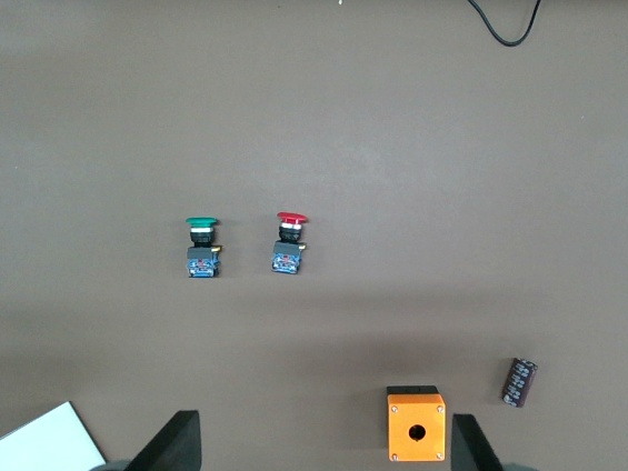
> If the gripper needs to retreat from the red cap near [287, 217], does it go left or right from the camera's viewpoint?
right
> If the robot kept only the right half of the image, would the orange box near [416, 408] still be visible?
yes
